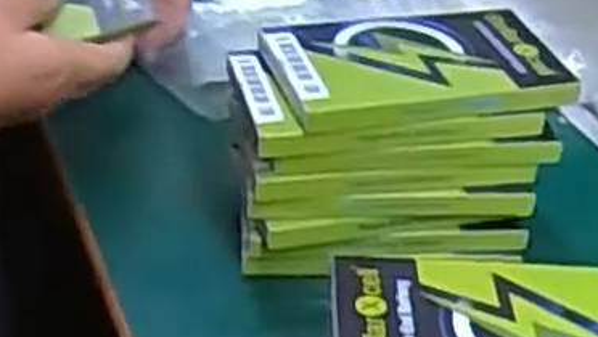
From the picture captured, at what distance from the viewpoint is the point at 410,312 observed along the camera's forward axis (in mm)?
431

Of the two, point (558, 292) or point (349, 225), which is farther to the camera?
point (349, 225)

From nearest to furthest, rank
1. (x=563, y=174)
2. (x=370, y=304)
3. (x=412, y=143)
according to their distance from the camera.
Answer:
1. (x=370, y=304)
2. (x=412, y=143)
3. (x=563, y=174)

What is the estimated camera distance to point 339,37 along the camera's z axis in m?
0.539

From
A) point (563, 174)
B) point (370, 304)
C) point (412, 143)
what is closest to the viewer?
point (370, 304)

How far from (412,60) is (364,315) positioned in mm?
150

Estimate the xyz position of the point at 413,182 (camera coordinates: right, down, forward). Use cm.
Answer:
(5.3, 0.6, 52.2)

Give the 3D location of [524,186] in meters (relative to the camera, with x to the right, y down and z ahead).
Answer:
(0.105, 0.009, 0.531)

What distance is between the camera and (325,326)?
548 millimetres

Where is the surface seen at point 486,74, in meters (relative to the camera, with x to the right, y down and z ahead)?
(0.085, -0.043, 0.517)

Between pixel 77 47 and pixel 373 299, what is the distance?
0.720 ft

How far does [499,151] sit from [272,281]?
123 mm

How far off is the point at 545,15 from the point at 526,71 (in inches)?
7.08

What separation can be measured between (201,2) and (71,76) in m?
0.225

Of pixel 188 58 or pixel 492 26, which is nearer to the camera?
pixel 492 26

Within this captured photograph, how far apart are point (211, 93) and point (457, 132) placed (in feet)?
0.651

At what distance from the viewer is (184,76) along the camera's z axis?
2.262 feet

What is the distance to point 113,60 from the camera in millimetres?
590

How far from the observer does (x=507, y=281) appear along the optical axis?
45.3 cm

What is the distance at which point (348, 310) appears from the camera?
43.2 centimetres

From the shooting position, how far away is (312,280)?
0.546 m

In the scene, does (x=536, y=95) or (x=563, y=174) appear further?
(x=563, y=174)

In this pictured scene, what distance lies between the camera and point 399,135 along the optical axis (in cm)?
50.8
